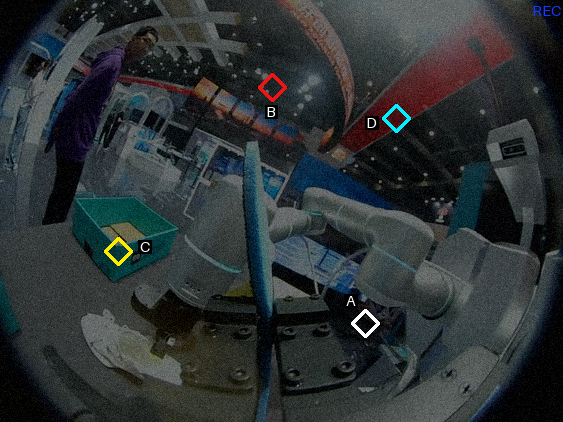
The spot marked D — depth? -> 3.62 m
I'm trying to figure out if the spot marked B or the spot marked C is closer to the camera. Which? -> The spot marked C
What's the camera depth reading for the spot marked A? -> 2.56 m
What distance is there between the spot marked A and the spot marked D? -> 4.76 m
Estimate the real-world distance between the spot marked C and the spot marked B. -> 6.41 m
